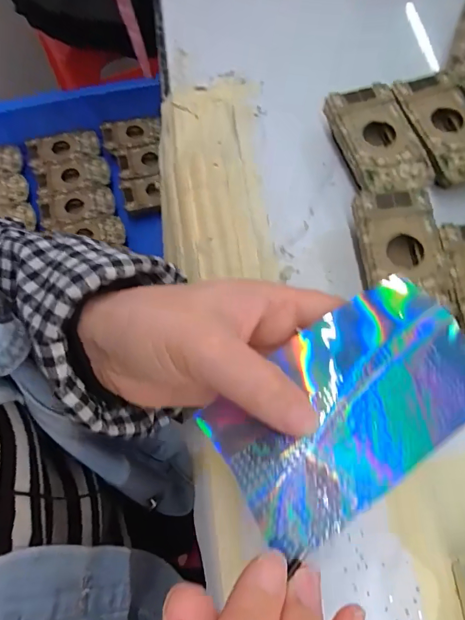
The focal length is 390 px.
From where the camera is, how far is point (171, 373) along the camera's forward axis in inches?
6.28

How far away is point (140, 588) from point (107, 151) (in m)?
0.560

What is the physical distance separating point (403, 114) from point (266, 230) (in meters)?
0.138

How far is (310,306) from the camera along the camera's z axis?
18.6cm

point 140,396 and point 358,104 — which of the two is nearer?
point 140,396

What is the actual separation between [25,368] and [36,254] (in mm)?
56

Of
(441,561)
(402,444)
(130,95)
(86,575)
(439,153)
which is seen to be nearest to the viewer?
(402,444)

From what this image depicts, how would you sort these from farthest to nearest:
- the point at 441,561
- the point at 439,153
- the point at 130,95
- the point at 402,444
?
the point at 130,95 → the point at 439,153 → the point at 441,561 → the point at 402,444

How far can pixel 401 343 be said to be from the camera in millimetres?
169

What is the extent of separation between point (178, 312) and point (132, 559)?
0.198m

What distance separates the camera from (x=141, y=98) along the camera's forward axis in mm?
599

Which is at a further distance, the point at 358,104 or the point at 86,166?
the point at 86,166

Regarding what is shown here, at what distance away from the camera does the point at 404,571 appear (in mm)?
188

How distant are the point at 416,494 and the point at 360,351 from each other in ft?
0.344

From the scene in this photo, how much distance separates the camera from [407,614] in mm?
179

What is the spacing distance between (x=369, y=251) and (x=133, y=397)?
166mm

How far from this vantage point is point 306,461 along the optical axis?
14.5cm

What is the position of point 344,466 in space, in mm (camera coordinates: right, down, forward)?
(45, 63, 145)

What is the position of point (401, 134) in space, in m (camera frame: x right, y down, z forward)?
(0.124, -0.125, 0.279)

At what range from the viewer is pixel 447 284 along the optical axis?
0.226 m

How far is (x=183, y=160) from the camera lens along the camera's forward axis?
0.313 meters

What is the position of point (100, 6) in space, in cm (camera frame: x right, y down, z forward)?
(-19.2, -45.5, 66.7)
